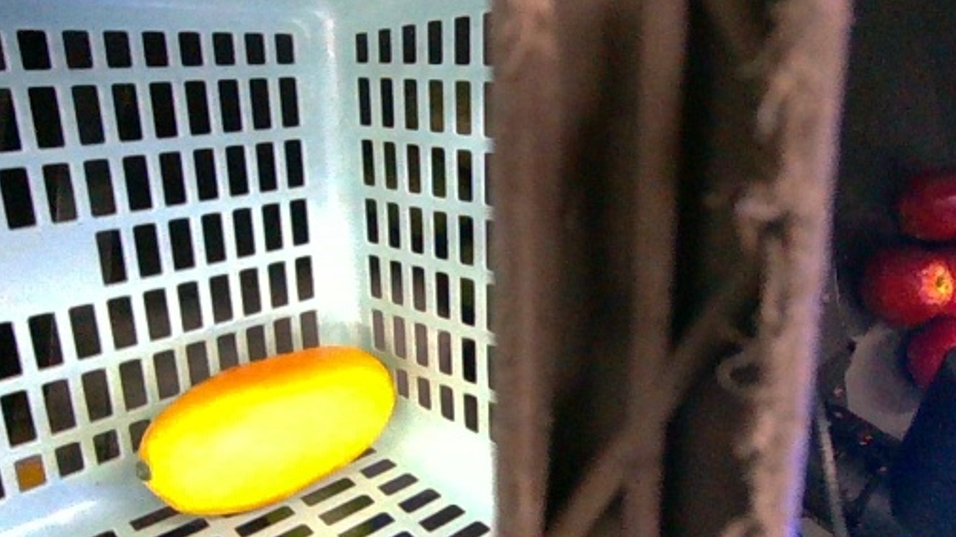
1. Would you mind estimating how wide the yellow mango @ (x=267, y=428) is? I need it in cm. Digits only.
6.0
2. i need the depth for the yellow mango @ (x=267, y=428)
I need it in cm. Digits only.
31.1
